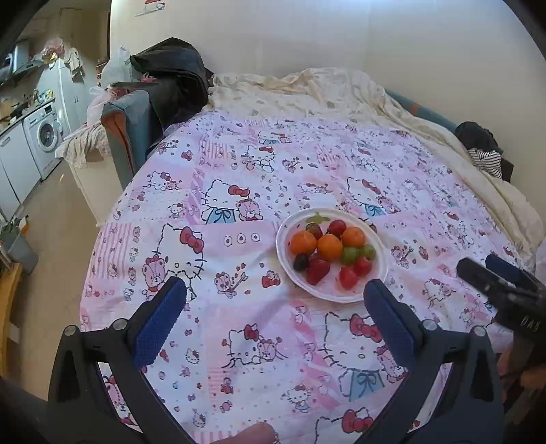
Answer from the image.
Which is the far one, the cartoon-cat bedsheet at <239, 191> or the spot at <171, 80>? the spot at <171, 80>
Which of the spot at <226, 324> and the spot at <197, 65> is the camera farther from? the spot at <197, 65>
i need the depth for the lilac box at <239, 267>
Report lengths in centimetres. not in view
